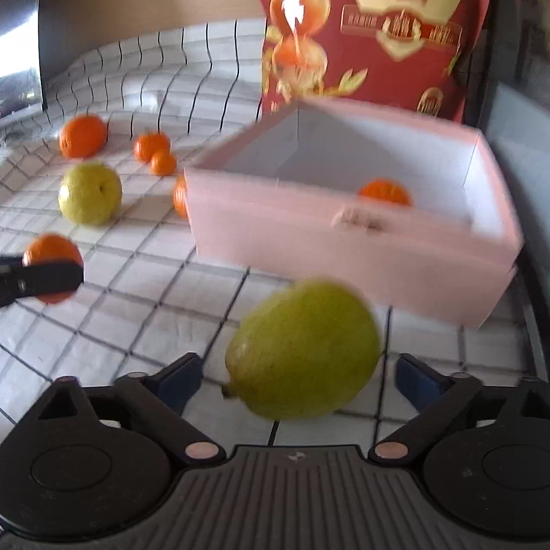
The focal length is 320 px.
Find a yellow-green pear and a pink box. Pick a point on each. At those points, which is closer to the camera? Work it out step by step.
Yellow-green pear: pixel (304, 349), depth: about 10.5 cm
Pink box: pixel (337, 253), depth: about 17.7 cm
Compare the depths: 10.5 < 17.7
Closer to the camera: yellow-green pear
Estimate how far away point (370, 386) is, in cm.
15.7
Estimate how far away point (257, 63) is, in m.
0.384
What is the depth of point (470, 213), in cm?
25.9
